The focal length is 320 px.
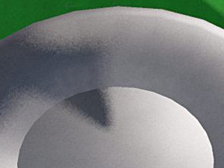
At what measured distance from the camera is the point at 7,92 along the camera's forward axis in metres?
0.13

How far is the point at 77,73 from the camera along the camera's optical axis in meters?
0.14

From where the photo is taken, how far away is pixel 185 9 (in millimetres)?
136

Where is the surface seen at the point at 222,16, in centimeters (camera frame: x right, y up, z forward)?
(4.6, 2.8, 13.8)

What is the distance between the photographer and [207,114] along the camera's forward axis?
14.9 cm

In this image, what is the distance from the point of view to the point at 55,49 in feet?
0.41

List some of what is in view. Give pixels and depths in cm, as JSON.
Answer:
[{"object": "plate", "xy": [119, 130], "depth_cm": 15.4}]

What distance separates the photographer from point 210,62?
129 mm

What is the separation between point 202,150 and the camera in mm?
160

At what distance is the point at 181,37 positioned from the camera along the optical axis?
122 millimetres
